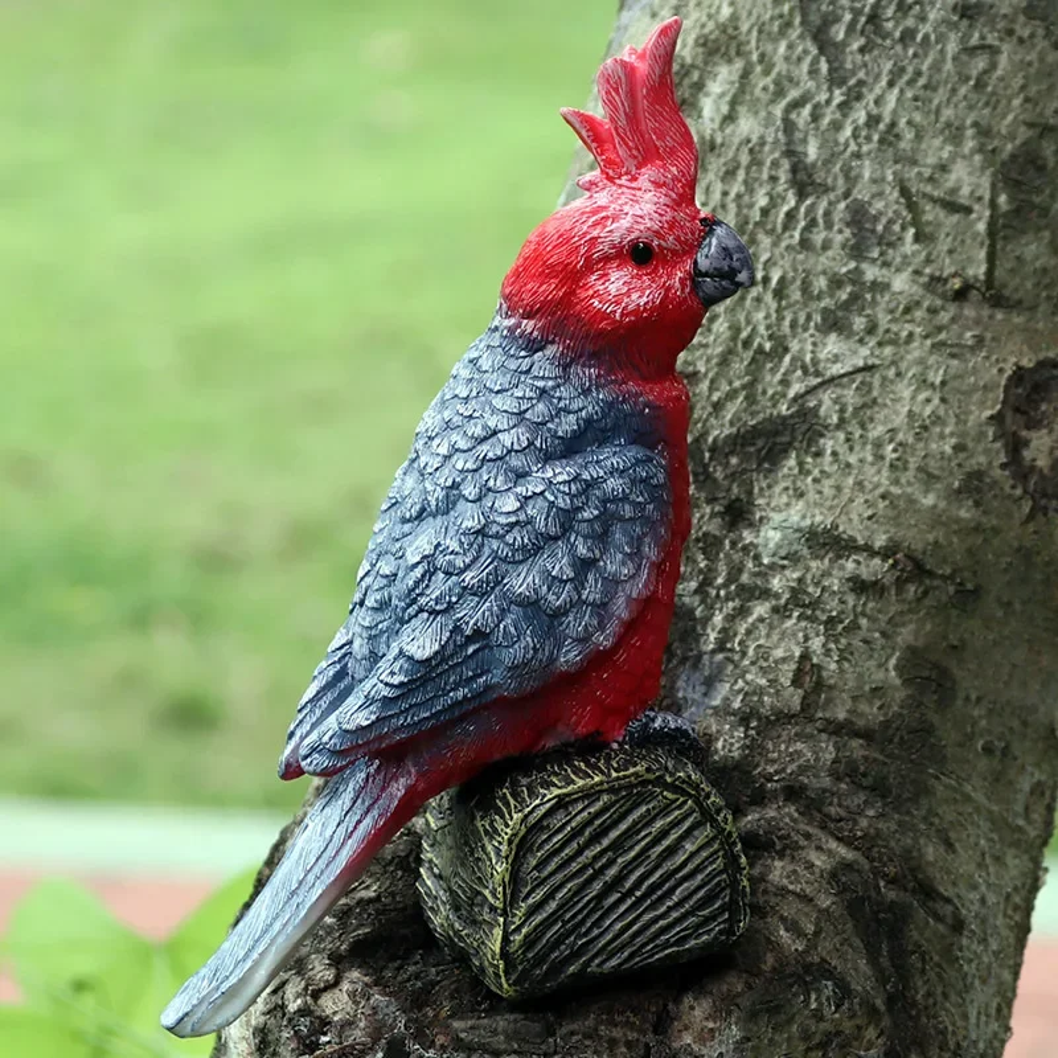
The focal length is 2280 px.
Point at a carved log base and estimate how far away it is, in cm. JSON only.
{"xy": [586, 864], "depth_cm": 59.9}
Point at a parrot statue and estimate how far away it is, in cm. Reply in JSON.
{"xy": [511, 527], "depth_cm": 58.8}
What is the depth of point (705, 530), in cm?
70.5
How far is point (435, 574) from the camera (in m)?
0.587
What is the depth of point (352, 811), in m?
0.589
